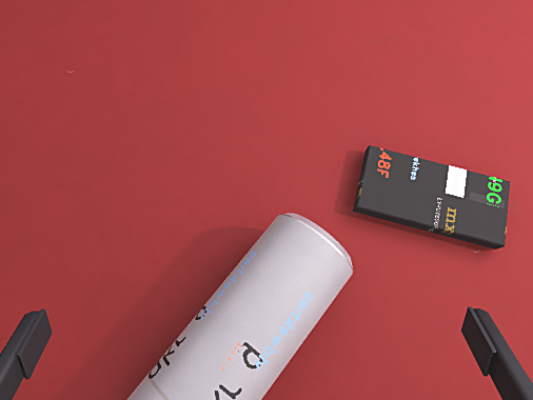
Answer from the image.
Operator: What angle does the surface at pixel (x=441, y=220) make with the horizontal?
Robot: 0 deg
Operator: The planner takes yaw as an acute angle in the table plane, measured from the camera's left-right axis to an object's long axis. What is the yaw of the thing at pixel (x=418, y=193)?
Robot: 15 deg
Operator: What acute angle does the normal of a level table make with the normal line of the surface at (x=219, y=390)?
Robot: 14 deg
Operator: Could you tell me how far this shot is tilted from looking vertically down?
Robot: 16 deg
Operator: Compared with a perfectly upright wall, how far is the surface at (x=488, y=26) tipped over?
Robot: 90 deg
